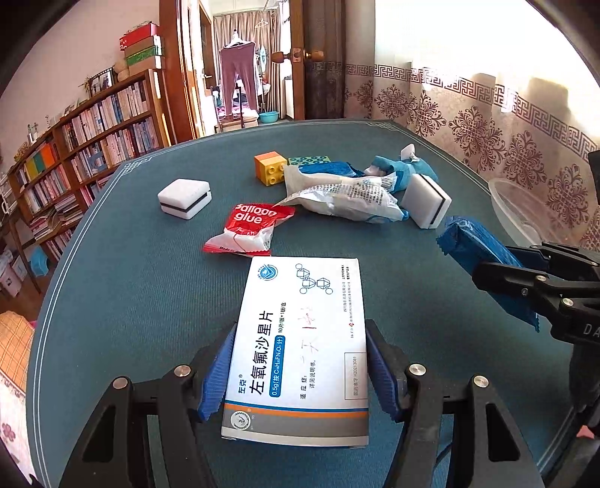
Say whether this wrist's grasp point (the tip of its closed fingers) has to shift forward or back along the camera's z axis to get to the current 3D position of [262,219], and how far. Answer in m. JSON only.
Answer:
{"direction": "forward", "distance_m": 0.078}

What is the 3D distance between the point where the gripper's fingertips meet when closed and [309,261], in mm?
36

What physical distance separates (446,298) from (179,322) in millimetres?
228

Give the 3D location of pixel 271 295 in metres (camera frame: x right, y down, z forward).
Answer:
(-0.016, 0.017, 0.118)

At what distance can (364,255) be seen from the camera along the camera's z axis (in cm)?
21.0

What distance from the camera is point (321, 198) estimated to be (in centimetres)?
21.5

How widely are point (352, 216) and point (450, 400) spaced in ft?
0.636

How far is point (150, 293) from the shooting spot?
181mm

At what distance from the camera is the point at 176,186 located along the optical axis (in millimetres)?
254

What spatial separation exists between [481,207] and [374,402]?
33.1cm

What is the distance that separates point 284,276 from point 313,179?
13.8cm

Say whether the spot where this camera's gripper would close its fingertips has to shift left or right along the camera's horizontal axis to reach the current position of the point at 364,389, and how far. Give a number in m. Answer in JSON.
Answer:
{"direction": "right", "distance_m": 0.027}

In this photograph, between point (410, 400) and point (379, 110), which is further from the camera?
point (379, 110)

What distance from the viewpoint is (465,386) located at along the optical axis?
64 mm

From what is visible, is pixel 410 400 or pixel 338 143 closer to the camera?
pixel 410 400

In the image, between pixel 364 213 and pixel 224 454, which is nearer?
pixel 224 454

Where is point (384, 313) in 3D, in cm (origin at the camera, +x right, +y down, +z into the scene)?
(6.5, 3.9, 17.0)

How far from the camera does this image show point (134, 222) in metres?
0.256

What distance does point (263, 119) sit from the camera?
11.211ft

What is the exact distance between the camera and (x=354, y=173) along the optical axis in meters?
0.280

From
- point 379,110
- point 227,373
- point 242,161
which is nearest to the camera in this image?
point 227,373

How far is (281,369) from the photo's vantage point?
94mm

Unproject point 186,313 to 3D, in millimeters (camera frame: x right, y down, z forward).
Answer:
(-94, 41, 170)

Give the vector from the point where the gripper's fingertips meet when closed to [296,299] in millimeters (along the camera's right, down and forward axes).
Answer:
(-3, -17, -14)

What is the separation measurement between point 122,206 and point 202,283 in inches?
10.09

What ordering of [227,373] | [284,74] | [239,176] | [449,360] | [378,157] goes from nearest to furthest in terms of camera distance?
[227,373], [449,360], [378,157], [239,176], [284,74]

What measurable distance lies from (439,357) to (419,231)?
0.469ft
